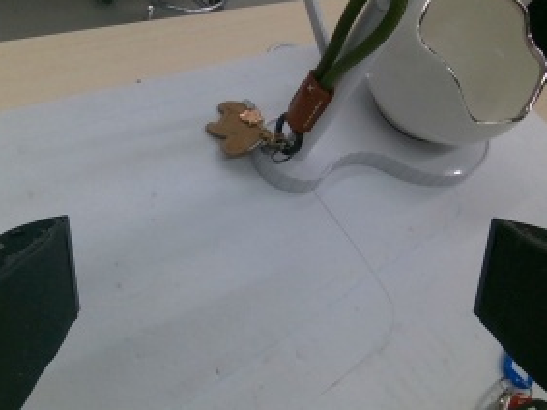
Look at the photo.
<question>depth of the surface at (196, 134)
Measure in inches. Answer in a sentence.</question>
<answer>The range from the camera to the surface at (196, 134) is 11.6 in.</answer>
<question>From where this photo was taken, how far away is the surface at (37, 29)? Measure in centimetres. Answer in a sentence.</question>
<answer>Seen from the camera, the surface at (37, 29) lies at a depth of 109.7 cm.</answer>
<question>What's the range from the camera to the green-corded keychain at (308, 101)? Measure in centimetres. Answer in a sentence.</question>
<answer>From the lens, the green-corded keychain at (308, 101) is about 24.4 cm away.</answer>
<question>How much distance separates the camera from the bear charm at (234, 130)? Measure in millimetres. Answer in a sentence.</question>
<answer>The range from the camera to the bear charm at (234, 130) is 298 mm.</answer>
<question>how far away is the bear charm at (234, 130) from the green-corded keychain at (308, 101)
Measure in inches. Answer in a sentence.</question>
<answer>The distance separating the green-corded keychain at (308, 101) and the bear charm at (234, 130) is roughly 2.8 in.</answer>
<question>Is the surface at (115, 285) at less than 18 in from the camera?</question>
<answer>yes</answer>
